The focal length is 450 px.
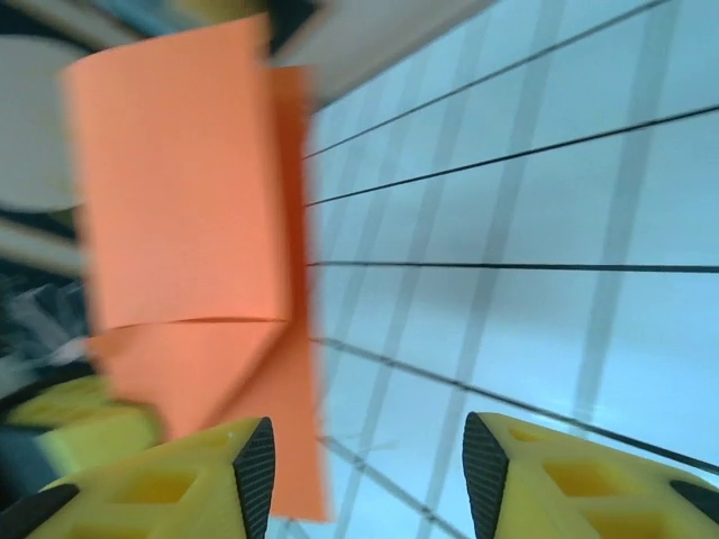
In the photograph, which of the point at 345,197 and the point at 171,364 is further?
the point at 345,197

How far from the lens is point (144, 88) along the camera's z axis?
0.153 metres

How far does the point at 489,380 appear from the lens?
1.078 ft

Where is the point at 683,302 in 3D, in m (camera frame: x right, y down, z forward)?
(0.178, 0.016, 0.240)

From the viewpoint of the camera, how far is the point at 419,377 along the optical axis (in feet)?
1.275

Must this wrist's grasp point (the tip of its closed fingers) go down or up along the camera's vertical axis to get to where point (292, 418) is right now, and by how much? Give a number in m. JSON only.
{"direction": "down", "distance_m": 0.024}

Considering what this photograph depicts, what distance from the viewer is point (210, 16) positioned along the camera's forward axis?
71.3cm

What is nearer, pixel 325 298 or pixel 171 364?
pixel 171 364

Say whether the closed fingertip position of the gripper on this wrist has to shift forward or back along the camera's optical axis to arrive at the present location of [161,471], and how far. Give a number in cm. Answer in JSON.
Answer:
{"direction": "back", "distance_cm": 2.3}

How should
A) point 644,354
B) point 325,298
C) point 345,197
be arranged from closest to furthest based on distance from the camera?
1. point 644,354
2. point 325,298
3. point 345,197

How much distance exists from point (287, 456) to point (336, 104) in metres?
0.672

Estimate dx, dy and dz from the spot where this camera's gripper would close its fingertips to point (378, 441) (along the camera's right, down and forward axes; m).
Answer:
(0.015, 0.119, 0.313)

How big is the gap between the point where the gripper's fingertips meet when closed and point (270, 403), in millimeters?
97

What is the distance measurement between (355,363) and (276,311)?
329 mm

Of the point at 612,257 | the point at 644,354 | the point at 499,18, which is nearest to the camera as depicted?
the point at 644,354

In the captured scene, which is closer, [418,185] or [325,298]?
[418,185]

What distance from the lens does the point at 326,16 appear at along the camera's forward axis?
634 mm

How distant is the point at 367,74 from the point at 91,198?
1.967ft

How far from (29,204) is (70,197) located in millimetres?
53

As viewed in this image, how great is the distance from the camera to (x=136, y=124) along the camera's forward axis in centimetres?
15.7

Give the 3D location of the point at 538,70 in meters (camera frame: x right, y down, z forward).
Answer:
(0.157, -0.179, 0.385)

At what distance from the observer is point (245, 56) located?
0.141 m

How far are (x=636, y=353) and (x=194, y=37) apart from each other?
0.881 feet

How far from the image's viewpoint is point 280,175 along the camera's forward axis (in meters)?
0.160

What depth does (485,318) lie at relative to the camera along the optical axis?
1.146ft

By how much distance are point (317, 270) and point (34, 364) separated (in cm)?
44.9

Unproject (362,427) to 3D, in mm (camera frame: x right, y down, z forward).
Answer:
(3, 149, 430)
